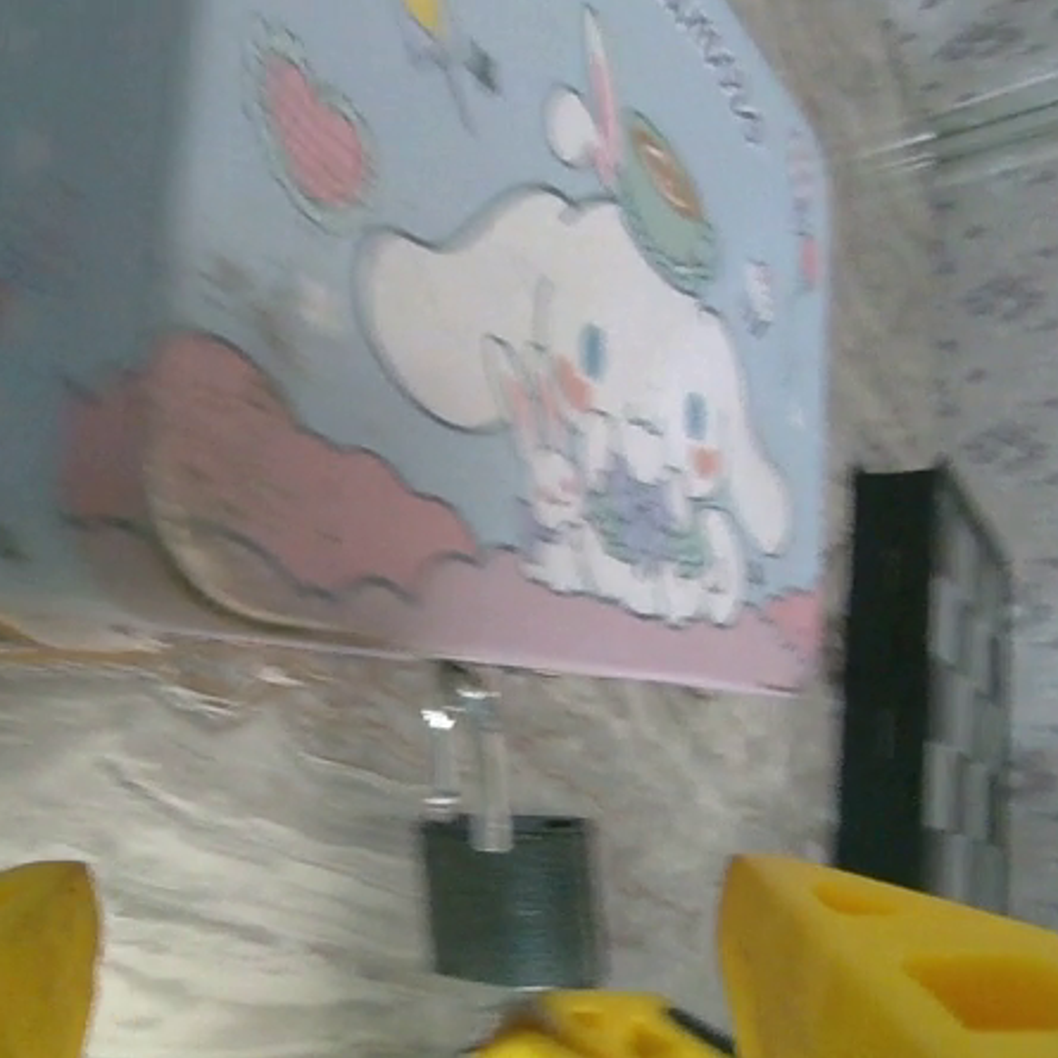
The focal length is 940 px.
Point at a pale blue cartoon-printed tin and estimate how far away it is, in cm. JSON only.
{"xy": [367, 319], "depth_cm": 9.9}
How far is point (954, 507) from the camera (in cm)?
47.4
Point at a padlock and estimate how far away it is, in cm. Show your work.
Location: (514, 921)
Edges: (419, 834), (582, 820)
Span in pixels = sqrt((582 - 419)^2 + (834 - 820)^2) = 164 px
Real span: about 3.0 cm
Distance = focal length * real span / span in pixels = 940 * 3.0 / 164 = 17.2 cm
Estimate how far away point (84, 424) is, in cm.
9.0
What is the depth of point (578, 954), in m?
0.162
